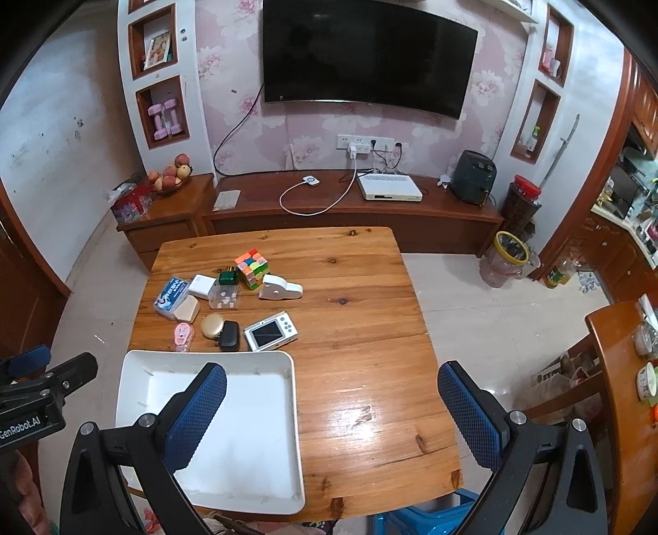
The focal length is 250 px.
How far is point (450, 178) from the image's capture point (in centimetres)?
142.1

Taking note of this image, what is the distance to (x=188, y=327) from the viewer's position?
44.1 centimetres

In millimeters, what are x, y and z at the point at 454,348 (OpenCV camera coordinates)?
(618, 292, 1163)

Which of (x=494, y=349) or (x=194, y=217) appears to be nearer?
(x=194, y=217)

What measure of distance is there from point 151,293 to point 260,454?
1.446 ft

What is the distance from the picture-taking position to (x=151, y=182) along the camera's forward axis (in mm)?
987

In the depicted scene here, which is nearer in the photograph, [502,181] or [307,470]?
[307,470]

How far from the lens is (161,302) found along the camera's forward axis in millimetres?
451

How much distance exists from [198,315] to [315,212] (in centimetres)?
84.7

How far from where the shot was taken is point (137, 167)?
171.3cm

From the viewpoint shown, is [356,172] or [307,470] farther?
[356,172]

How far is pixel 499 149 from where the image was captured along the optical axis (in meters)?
1.20

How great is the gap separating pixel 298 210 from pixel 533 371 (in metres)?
1.57

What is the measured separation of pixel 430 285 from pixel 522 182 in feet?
2.94

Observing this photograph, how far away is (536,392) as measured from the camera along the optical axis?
37.04 inches

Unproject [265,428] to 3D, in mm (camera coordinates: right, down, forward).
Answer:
(-110, 224, 362)

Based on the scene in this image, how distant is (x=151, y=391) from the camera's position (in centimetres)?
36.7

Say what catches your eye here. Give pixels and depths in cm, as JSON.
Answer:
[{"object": "TV cabinet", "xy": [349, 209], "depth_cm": 119.6}, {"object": "fruit bowl", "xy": [170, 180], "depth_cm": 97.8}]
